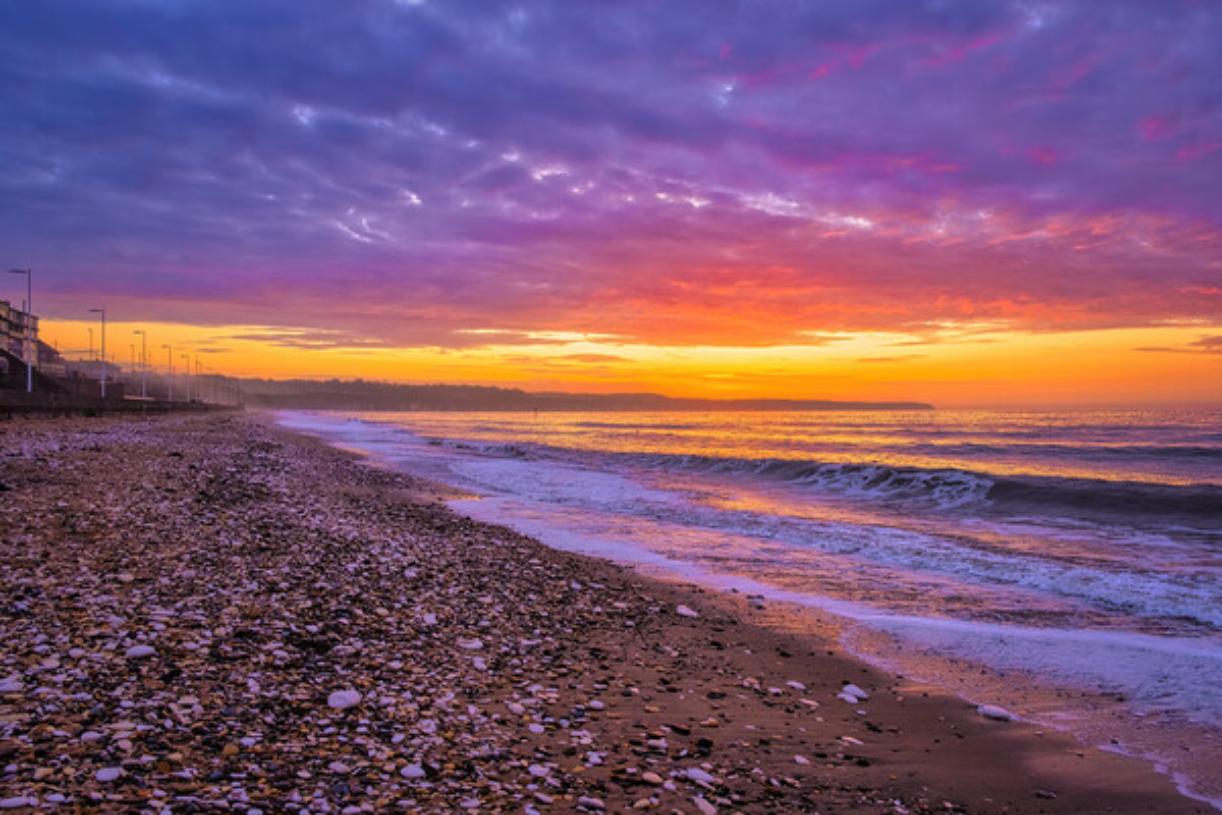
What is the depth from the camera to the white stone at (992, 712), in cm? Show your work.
Edges: (976, 708), (1013, 717)
Physical size across the view ≈ 33.7 cm
Apparent size = sqrt((1013 - 976)^2 + (717 - 708)^2) = 38 px
Focal length ≈ 690 px
Depth = focal length * physical size / apparent size = 690 * 33.7 / 38 = 611.9 cm
